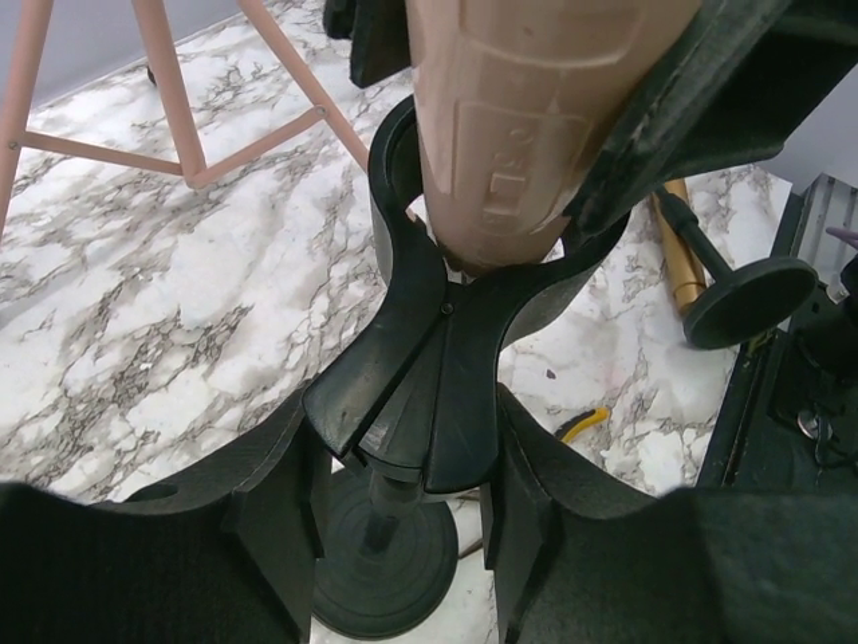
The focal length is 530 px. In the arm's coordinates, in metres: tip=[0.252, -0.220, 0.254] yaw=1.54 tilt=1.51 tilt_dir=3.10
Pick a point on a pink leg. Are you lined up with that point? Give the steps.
Pink leg: pixel (34, 23)
Where the gripper would land if lowered straight down: (409, 395)
Error right in the image ≈ -0.213 m
Error up in the image ≈ 0.238 m
Image right, in the arm's axes = (cos(yaw), sin(yaw)) = (cos(1.54), sin(1.54)) = (0.031, 1.000)
Image up, in the arm's axes = (-sin(yaw), cos(yaw)) = (-1.000, 0.031)
Move = error right · image right + error up · image up = -0.213 · (0.031, 1.000) + 0.238 · (-1.000, 0.031) = (-0.245, -0.206) m
New position = tip + move = (0.252, -0.220) + (-0.245, -0.206) = (0.007, -0.426) m
Distance to move = √((-0.245)² + (-0.206)²) = 0.320 m
Lined up (within 0.02 m)? 0.320 ≥ 0.02, so no
